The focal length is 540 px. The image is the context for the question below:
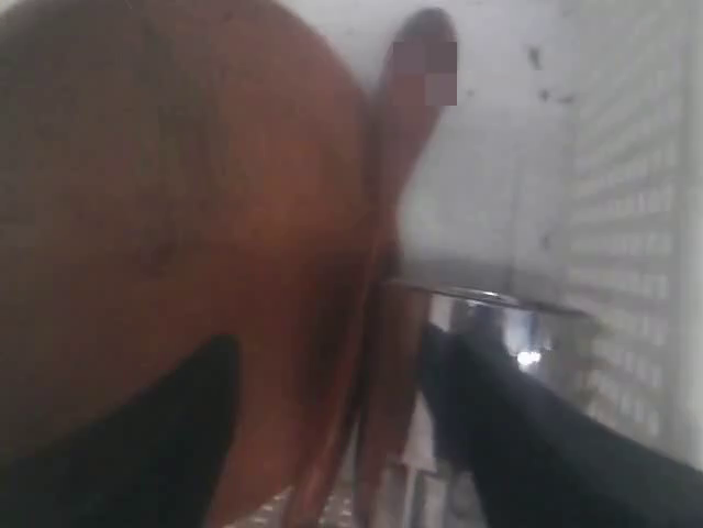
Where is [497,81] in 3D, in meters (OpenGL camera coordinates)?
(0.054, 0.058, -0.200)

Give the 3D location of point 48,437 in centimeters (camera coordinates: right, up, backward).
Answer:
(-8.7, -5.7, -15.8)

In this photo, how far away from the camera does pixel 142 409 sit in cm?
8.2

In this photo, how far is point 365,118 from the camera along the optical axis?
0.189 meters

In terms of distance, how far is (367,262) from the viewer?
17.8 centimetres

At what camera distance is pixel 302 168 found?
7.14 inches

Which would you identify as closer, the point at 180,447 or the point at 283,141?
the point at 180,447

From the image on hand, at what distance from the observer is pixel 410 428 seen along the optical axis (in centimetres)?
13.9

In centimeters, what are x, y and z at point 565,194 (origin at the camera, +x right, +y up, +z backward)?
(7.7, 1.6, -19.4)

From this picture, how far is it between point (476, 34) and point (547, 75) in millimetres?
30

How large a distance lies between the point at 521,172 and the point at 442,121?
34mm

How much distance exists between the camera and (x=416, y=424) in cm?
13.8

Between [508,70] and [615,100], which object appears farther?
[508,70]

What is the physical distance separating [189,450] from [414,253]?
127 mm

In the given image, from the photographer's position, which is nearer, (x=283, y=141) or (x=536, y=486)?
(x=536, y=486)

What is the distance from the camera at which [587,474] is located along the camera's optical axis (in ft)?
0.214

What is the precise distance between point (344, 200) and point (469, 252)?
5.2 cm

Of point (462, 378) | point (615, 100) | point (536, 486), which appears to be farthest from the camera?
point (615, 100)

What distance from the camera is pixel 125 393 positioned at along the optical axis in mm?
162

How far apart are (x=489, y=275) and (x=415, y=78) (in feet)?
0.249

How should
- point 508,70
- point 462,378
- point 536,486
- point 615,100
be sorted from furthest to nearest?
1. point 508,70
2. point 615,100
3. point 462,378
4. point 536,486

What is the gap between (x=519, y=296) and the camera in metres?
0.196

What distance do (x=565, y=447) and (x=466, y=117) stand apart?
0.148 meters
